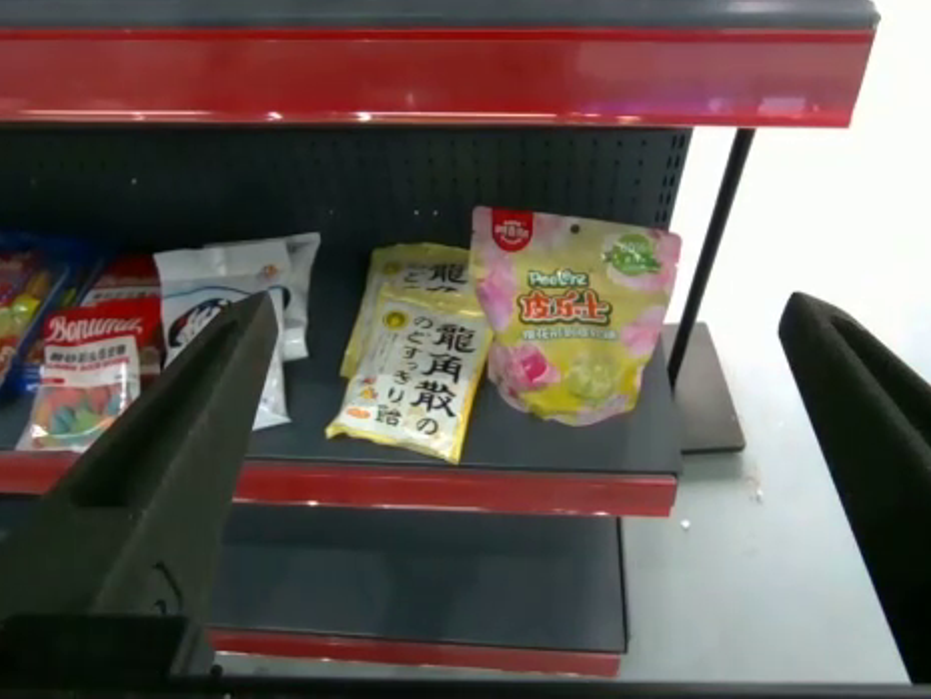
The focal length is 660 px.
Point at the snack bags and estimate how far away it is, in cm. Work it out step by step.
Position in the image: (417, 369)
Edges: (363, 355), (477, 385)
Apparent size = √((477 − 363)² + (385 − 355)²) = 118 px
Physical size ≈ 12.1 cm
Distance from the camera = focal length × physical size / apparent size = 660 × 12.1 / 118 = 67.7 cm
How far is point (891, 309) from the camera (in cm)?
136.8
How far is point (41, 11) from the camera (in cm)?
29.5
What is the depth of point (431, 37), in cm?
27.9
